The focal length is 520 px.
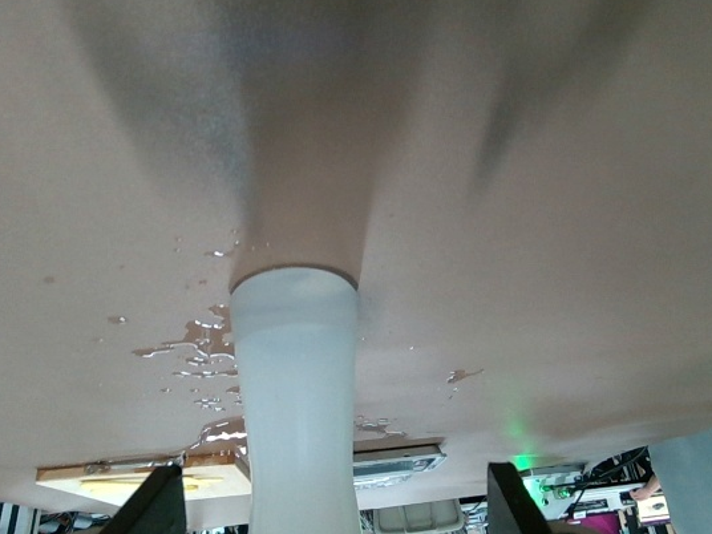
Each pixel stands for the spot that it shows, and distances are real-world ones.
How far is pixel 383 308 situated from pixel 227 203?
0.14m

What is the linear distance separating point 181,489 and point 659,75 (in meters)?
0.20

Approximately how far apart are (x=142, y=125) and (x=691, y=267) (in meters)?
0.32

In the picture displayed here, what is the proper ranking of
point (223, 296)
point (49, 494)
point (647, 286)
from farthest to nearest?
point (49, 494) → point (647, 286) → point (223, 296)

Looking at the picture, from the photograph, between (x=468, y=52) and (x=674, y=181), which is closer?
(x=468, y=52)

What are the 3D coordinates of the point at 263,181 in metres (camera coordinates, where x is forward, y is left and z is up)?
(0.206, 0.036, 0.034)

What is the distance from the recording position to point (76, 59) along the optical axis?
0.495ft

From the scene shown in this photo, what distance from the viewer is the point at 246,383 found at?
258 mm

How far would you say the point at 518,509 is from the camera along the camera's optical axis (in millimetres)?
118

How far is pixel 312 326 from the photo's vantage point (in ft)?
0.83

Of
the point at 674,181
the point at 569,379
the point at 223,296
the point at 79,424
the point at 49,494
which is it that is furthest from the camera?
the point at 49,494

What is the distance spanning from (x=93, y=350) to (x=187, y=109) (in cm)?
22.8

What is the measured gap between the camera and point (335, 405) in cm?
24.7

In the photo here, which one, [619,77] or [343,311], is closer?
[619,77]

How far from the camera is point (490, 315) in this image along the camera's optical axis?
35.0 centimetres

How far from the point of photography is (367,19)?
148 mm

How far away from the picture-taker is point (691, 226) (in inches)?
10.57

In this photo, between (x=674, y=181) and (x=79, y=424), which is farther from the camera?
(x=79, y=424)

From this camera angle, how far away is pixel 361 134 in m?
0.19

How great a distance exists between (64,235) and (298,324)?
110 mm

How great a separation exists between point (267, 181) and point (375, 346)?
0.20 metres

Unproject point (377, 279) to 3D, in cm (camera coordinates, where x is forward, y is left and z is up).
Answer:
(28.9, -1.2, -0.7)

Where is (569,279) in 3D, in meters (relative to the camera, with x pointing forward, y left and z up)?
(0.313, -0.132, -0.008)
